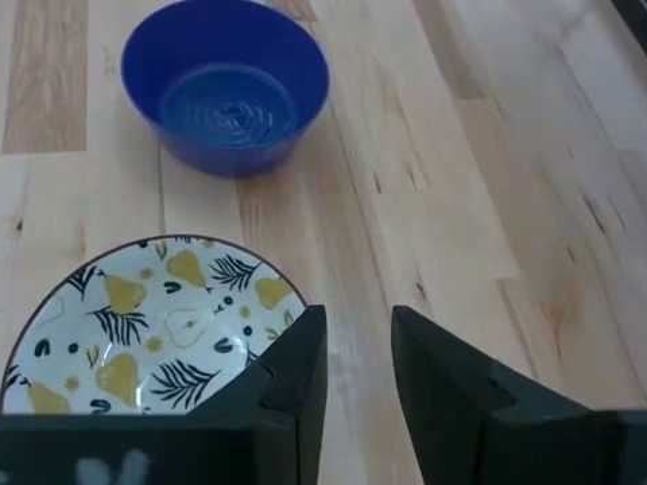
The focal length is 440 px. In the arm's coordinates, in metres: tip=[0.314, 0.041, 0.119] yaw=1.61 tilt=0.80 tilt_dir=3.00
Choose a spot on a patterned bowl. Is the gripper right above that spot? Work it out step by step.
Patterned bowl: at (146, 330)
Spot straight below the gripper: (289, 384)
Error right in the image ~ -0.073 m
Error up in the image ~ 0.022 m
Image right, in the arm's axes = (cos(yaw), sin(yaw)) = (cos(1.61), sin(1.61)) = (-0.039, 0.999)
Image up, in the arm's axes = (-sin(yaw), cos(yaw)) = (-0.999, -0.039)
Move = error right * image right + error up * image up = -0.073 * (-0.039, 0.999) + 0.022 * (-0.999, -0.039) = (-0.019, -0.074) m
Goal = tip + move = (0.314, 0.041) + (-0.019, -0.074) = (0.295, -0.033) m
Distance to move = sqrt((-0.019)**2 + (-0.074)**2) = 0.076 m
Lined up (within 0.02 m)? 0.076 >= 0.02, so no
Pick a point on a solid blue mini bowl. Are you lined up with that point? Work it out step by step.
Solid blue mini bowl: at (224, 65)
Spot straight below the gripper: (289, 384)
Error right in the image ~ -0.053 m
Error up in the image ~ 0.213 m
Image right, in the arm's axes = (cos(yaw), sin(yaw)) = (cos(1.61), sin(1.61)) = (-0.039, 0.999)
Image up, in the arm's axes = (-sin(yaw), cos(yaw)) = (-0.999, -0.039)
Move = error right * image right + error up * image up = -0.053 * (-0.039, 0.999) + 0.213 * (-0.999, -0.039) = (-0.211, -0.061) m
Goal = tip + move = (0.314, 0.041) + (-0.211, -0.061) = (0.103, -0.020) m
Distance to move = sqrt((-0.211)**2 + (-0.061)**2) = 0.220 m
Lined up (within 0.02 m)? 0.220 >= 0.02, so no
